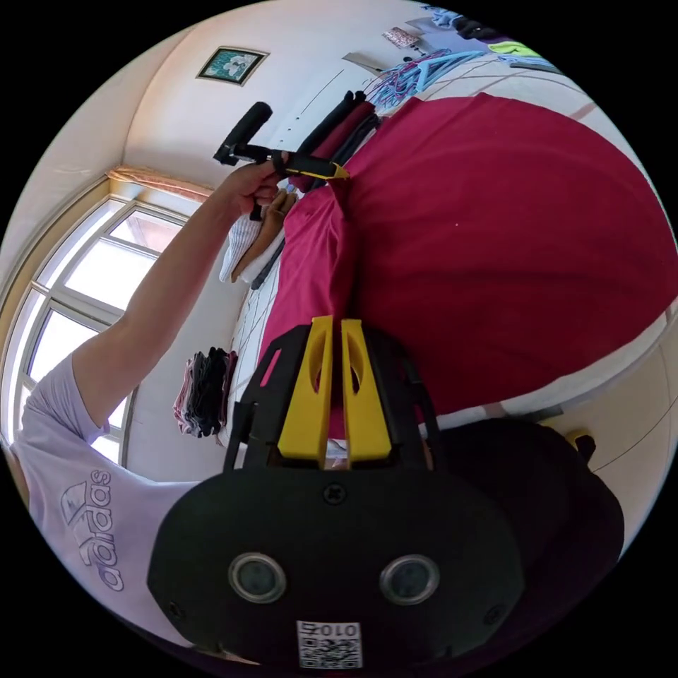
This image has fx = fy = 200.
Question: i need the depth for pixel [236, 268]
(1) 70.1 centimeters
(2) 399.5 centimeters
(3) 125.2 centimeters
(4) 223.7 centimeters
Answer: 1

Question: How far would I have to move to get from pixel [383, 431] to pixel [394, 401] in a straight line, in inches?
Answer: 0.5 inches

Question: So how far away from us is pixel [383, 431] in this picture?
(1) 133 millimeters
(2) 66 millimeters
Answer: 2

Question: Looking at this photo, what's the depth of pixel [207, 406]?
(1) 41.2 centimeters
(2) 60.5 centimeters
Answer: 2

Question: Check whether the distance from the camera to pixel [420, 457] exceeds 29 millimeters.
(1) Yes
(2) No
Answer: 1

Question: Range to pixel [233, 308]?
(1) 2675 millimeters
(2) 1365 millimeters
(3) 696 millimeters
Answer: 2

